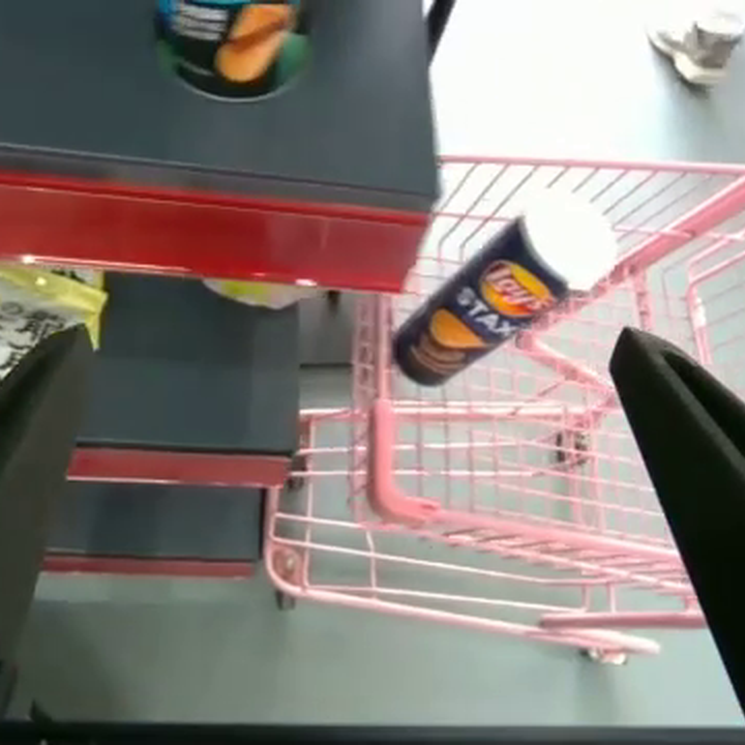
<question>How wide is the white lid where the fingers would close on it, in m? Number only.</question>
<answer>0.07</answer>
<question>Estimate the distance between the camera and the white lid. Report lengths in m. Number only.</question>
<answer>0.43</answer>
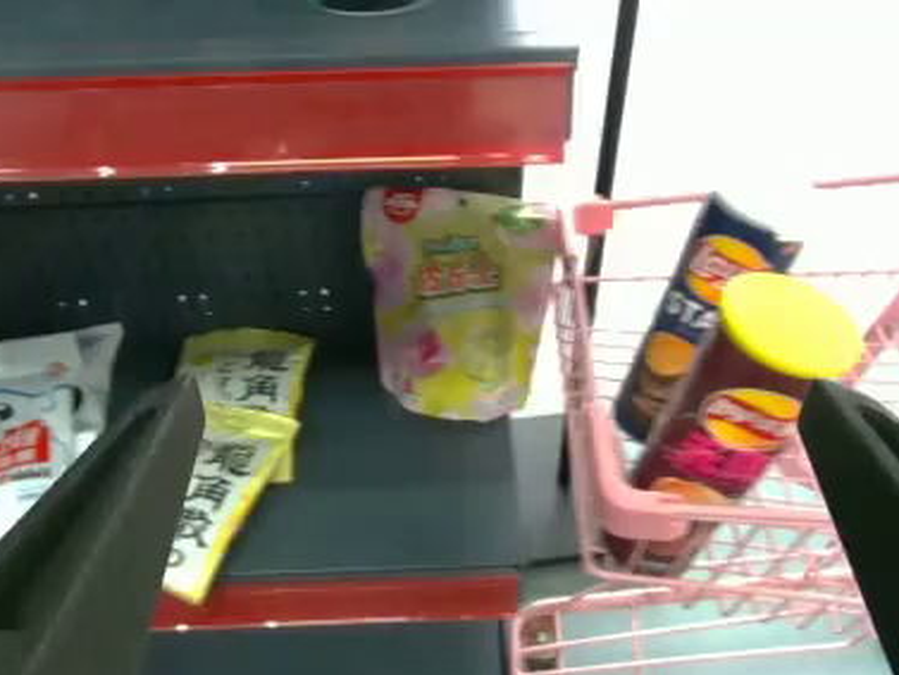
<question>How wide is the yellow lid where the fingers would close on it, in m? Number only.</question>
<answer>0.07</answer>
<question>Estimate the distance between the camera and the yellow lid. Report lengths in m. Number only.</question>
<answer>0.37</answer>
